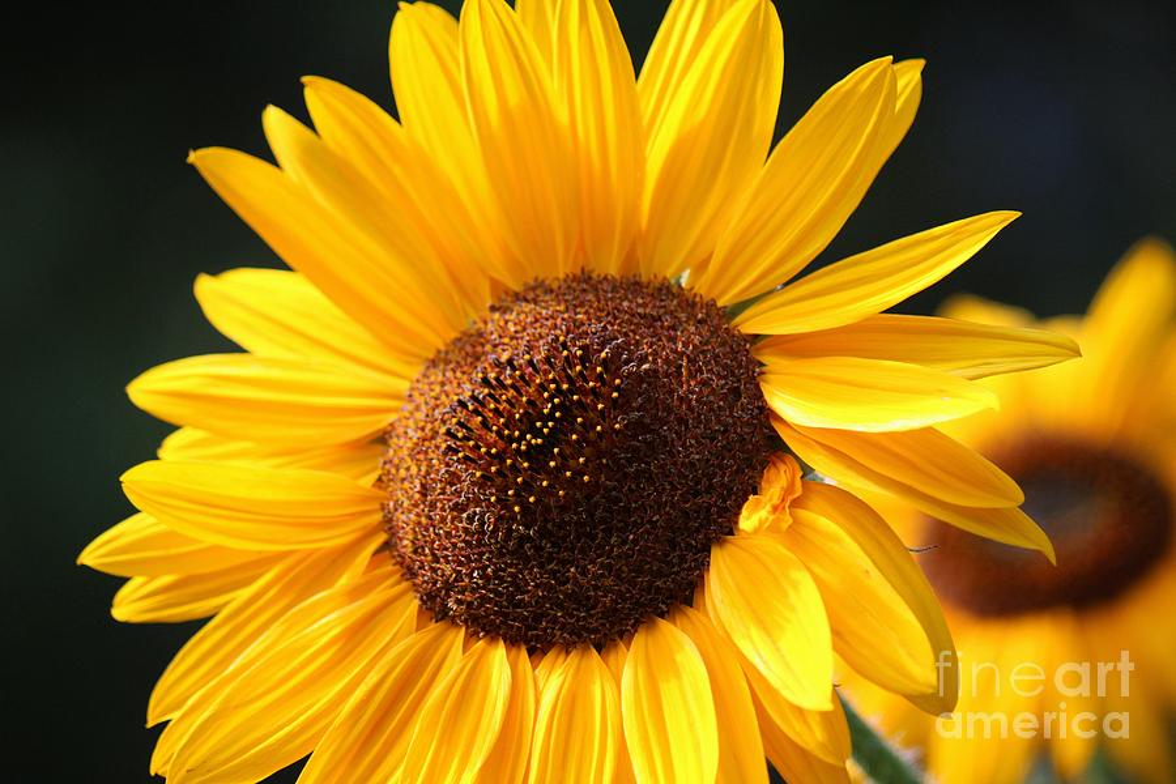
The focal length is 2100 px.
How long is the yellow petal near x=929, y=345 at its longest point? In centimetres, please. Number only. 6.2
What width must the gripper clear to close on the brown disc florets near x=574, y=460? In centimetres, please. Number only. 8.6
